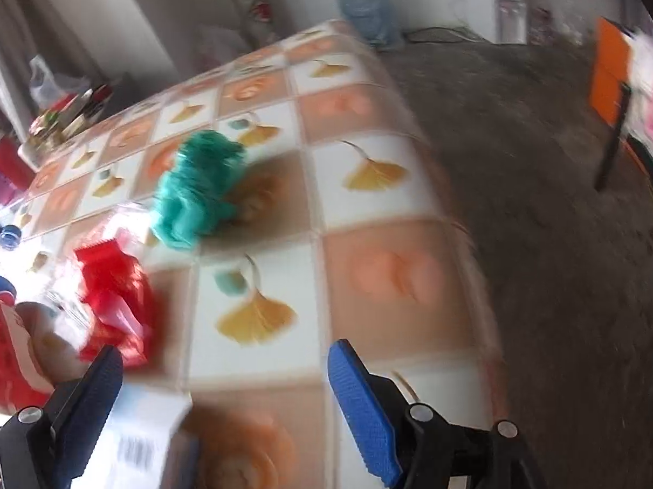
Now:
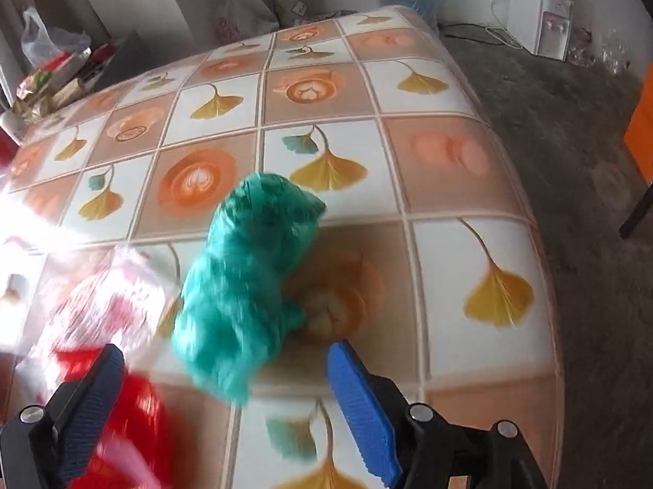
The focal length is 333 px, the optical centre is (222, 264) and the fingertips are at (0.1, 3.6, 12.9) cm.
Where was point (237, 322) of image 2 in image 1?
[183, 196]
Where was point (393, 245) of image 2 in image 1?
[294, 164]
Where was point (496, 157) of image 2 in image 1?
[382, 102]
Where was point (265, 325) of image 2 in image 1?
[201, 199]
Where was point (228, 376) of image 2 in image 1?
[180, 226]
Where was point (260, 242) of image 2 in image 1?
[201, 165]
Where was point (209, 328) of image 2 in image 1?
[167, 202]
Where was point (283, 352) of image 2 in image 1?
[219, 227]
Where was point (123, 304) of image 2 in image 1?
[124, 231]
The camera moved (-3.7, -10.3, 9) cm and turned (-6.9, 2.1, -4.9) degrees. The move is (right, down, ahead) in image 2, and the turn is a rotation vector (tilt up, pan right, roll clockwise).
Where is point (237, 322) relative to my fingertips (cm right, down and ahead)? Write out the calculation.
In image 1: (183, 196)
Lens distortion: small
Without the rotation = (183, 196) rotated by (6.9, -2.1, 4.9) degrees = (177, 149)
Parallax in y = 149 − 322 = -173 px
Pixels from centre = 149 − 264 = -115 px
Depth = (focal length × move down − pixels from centre × move ahead) ÷ parallax = (333 × (-10.3) − (-115) × 9) ÷ (-173) = (-3429.9 − (-1035)) ÷ (-173) = -2394.9 ÷ (-173) = 13.8 cm
Right of the camera = (x − centre x) × depth ÷ focal length = (237 − 222) × 13.8 ÷ 333 = 0.6 cm
Down from the camera = (y − centre y) × depth ÷ focal length = (322 − 264) × 13.8 ÷ 333 = 2.4 cm
Offset = (right, down, depth) − fingertips = (0.6, 2.4, 13.8) − (0.1, 3.6, 12.9) = (0.5, -1.2, 0.9) cm
Between the fingers? maybe
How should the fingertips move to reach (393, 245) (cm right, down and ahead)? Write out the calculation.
In image 1: (294, 164)
Lens distortion: noticeable, but triangulation still works here
Without the rotation = (294, 164) rotated by (6.9, -2.1, 4.9) degrees = (294, 126)
Parallax in y = 126 − 245 = -119 px
Pixels from centre = 126 − 264 = -138 px
Depth = (focal length × move down − pixels from centre × move ahead) ÷ parallax = (333 × (-10.3) − (-138) × 9) ÷ (-119) = (-3429.9 − (-1242)) ÷ (-119) = -2187.9 ÷ (-119) = 18.4 cm
Right of the camera ≈ 10.4 cm
Down from the camera ≈ -1.1 cm
Offset = (right, down, depth) − fingertips = (10.4, -1.1, 18.4) − (0.1, 3.6, 12.9) = (10.3, -4.7, 5.5) cm
Between the fingers? no
